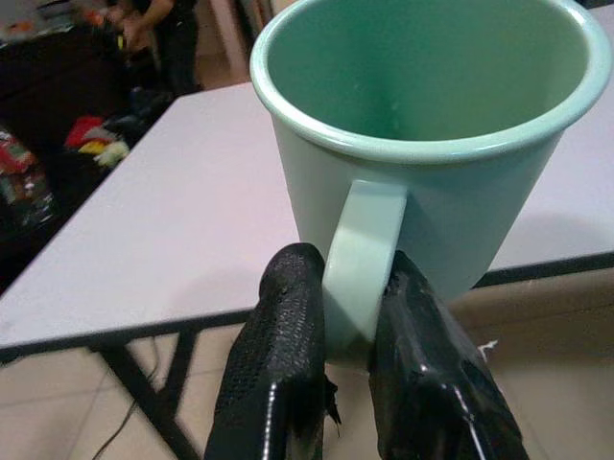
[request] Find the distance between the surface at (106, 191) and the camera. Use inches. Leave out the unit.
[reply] 19.1
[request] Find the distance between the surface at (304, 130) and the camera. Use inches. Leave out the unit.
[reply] 3.1
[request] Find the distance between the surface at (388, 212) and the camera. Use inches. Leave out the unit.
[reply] 3.1
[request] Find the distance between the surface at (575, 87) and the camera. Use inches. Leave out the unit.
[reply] 3.4
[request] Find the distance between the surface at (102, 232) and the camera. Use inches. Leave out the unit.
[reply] 15.9
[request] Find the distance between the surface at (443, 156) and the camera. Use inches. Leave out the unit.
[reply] 2.8
